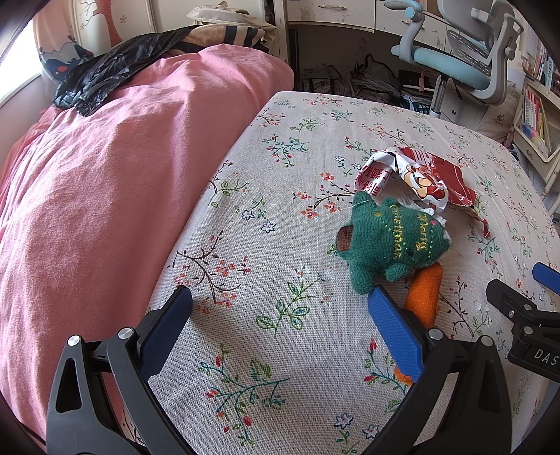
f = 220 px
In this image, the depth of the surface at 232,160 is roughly one hundred eighty-seven millimetres.
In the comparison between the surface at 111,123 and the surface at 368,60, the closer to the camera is the surface at 111,123.
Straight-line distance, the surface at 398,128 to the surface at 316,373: two hundred eighty millimetres.
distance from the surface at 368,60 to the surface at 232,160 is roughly one thousand five hundred five millimetres
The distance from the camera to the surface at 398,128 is two hundred twenty-six millimetres.
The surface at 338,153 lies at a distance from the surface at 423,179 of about one hundred three millimetres.
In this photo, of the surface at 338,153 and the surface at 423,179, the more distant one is the surface at 338,153.
